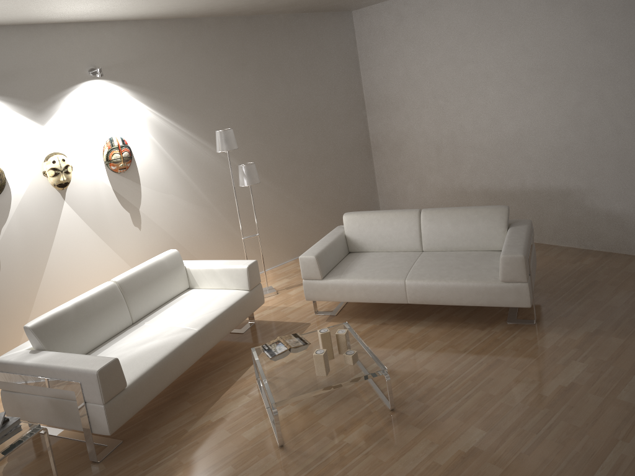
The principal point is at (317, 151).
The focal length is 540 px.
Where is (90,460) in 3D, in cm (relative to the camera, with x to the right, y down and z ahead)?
(-131, 178, 313)

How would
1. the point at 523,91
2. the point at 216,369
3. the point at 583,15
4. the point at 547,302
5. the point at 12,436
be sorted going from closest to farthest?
the point at 12,436
the point at 216,369
the point at 547,302
the point at 583,15
the point at 523,91

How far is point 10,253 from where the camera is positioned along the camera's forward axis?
4.41 m

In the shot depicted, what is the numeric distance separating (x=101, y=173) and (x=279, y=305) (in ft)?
6.61

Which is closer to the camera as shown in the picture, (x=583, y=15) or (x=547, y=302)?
(x=547, y=302)

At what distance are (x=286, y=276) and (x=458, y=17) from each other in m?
3.31

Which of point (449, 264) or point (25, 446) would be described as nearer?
point (25, 446)

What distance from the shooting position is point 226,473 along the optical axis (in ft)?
9.40

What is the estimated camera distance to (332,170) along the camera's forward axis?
6684 millimetres

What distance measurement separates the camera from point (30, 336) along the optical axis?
11.2ft

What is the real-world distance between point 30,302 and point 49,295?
152mm

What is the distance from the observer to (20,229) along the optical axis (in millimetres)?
4455

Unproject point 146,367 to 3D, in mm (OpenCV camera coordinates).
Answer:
(-1059, 1344, 3365)

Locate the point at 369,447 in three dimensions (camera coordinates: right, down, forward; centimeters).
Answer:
(28, 158, 290)

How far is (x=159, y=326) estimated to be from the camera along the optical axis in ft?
12.9

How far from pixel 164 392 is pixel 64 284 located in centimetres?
151

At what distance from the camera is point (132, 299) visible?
410 cm

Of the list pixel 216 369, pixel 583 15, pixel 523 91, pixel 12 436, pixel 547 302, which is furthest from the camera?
pixel 523 91

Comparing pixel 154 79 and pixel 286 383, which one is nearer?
pixel 286 383

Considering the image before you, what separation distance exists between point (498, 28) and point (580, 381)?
3.46 metres

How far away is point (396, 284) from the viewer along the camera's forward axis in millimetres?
4166

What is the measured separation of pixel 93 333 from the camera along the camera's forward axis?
373 cm

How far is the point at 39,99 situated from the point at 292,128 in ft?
8.78
